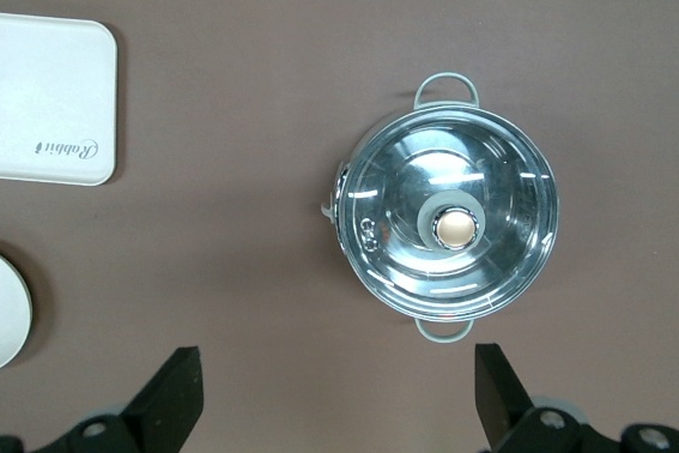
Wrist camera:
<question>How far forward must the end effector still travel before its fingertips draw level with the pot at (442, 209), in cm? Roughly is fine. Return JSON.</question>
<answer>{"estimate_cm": 30}</answer>
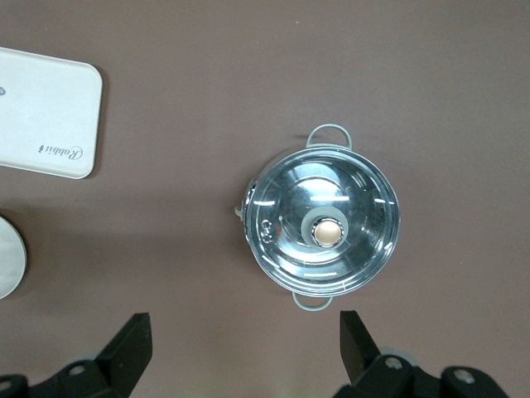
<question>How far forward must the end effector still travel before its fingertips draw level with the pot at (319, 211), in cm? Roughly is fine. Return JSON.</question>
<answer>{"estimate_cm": 31}</answer>
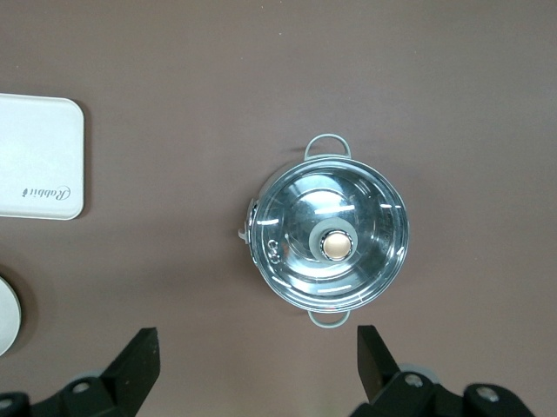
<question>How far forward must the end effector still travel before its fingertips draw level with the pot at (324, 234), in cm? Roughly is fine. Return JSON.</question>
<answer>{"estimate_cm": 30}</answer>
